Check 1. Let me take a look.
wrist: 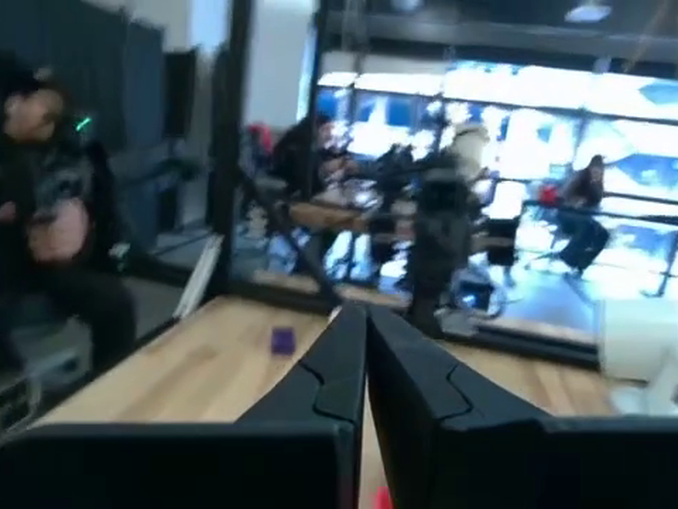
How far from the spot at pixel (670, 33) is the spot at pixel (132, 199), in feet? 14.5 feet.
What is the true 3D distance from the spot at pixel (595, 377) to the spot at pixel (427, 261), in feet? 1.2 feet.
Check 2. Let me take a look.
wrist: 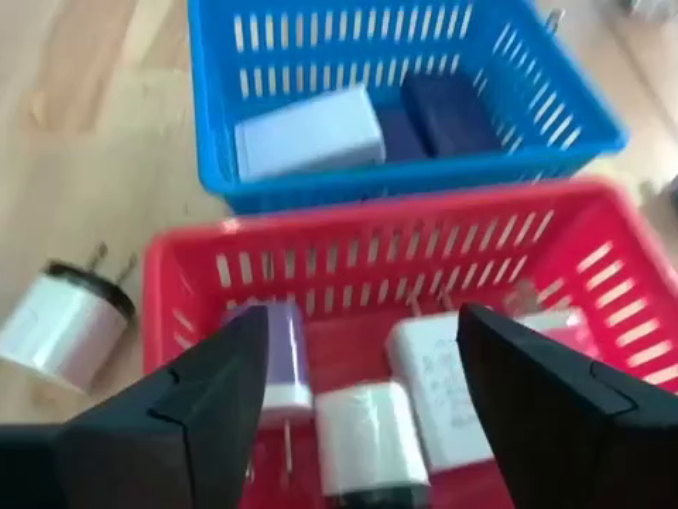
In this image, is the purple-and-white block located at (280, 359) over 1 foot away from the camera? Nope.
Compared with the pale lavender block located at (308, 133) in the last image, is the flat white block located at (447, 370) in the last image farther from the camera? Nope.
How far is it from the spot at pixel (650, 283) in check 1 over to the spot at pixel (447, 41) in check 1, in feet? 8.9 feet.
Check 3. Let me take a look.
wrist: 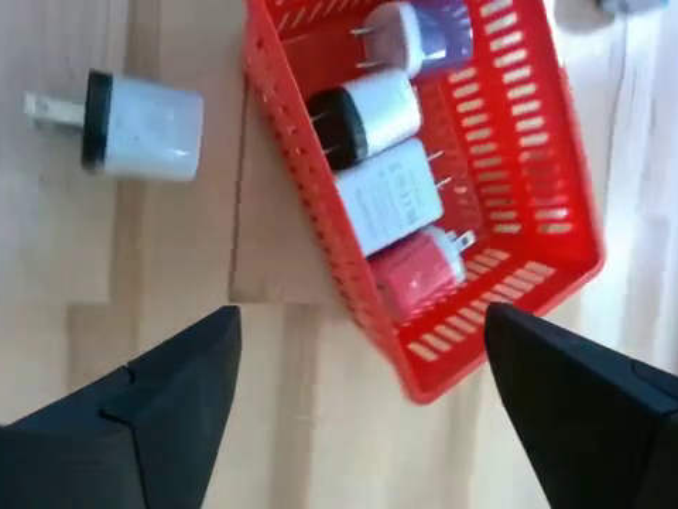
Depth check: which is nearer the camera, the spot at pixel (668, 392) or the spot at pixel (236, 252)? The spot at pixel (668, 392).
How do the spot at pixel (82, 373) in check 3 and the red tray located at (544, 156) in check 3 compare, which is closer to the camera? The spot at pixel (82, 373) in check 3.
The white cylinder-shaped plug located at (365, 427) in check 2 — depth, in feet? 0.4 feet.
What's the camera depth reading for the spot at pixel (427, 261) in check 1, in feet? 1.9 feet.
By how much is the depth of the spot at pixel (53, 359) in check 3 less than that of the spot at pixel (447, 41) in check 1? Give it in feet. 12.7 feet.
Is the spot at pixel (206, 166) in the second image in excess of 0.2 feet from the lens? Yep.
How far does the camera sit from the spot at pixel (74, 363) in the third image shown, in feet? 0.5 feet.
